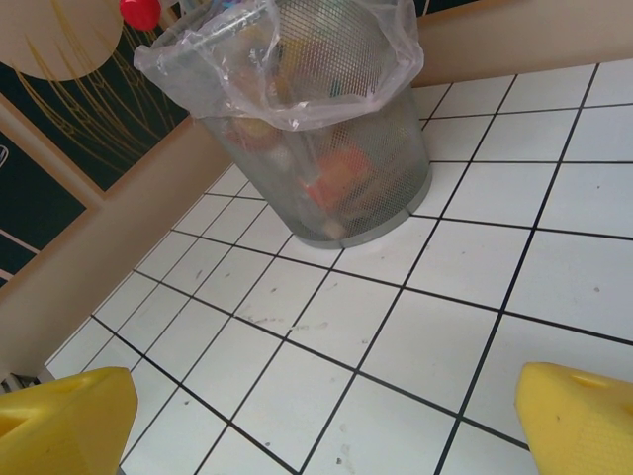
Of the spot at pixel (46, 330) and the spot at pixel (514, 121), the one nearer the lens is the spot at pixel (514, 121).
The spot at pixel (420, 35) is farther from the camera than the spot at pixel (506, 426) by 0.340 m.
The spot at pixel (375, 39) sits 0.336 m from the camera.
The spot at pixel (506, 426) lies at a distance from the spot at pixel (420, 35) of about 0.577 m.
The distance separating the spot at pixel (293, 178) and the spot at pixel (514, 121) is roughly 0.308 m.
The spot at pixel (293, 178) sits 0.425 m from the camera.
